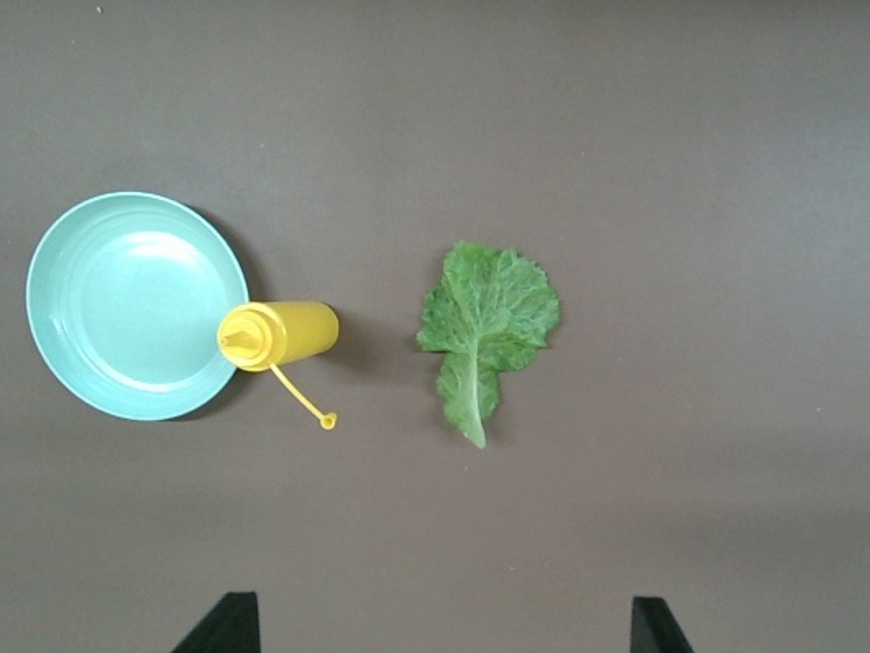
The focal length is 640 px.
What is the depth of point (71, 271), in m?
0.558
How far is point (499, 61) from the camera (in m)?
0.534
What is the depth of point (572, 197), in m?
0.549
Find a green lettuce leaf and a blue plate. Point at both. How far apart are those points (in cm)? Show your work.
Green lettuce leaf: pixel (491, 312), depth ~ 54.6 cm
Blue plate: pixel (133, 283), depth ~ 56.4 cm
Gap across the image ~ 32.2 cm
Depth gap = 56.4 - 54.6 = 1.8 cm
Total distance = sqrt(gap across the image**2 + depth gap**2) = sqrt(32.2**2 + 1.8**2) = 32.3 cm
